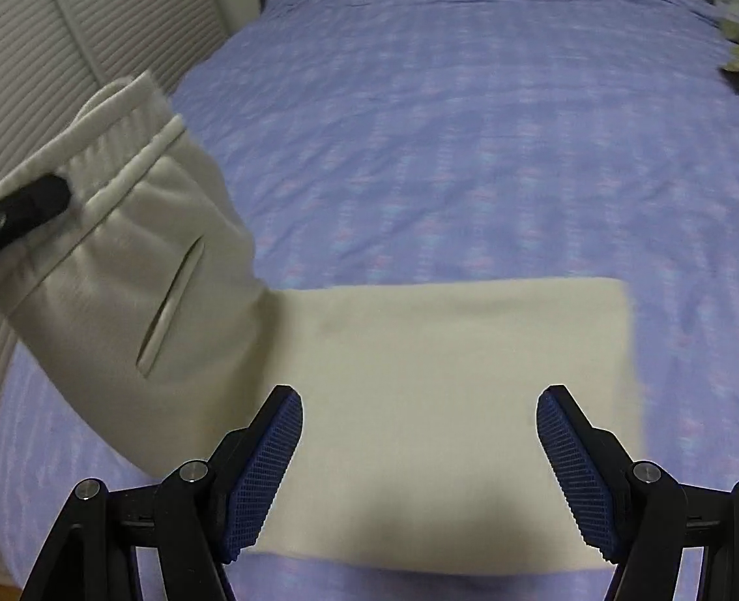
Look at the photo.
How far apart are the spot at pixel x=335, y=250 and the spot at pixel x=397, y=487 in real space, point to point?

248 millimetres

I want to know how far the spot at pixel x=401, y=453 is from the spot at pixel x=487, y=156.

~347 millimetres

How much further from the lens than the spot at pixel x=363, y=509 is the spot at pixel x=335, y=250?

142 millimetres, approximately.

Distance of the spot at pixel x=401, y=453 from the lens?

The spot at pixel x=401, y=453 sits about 302 millimetres away.

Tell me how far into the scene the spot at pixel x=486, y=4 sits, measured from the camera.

Estimated at 743 millimetres.

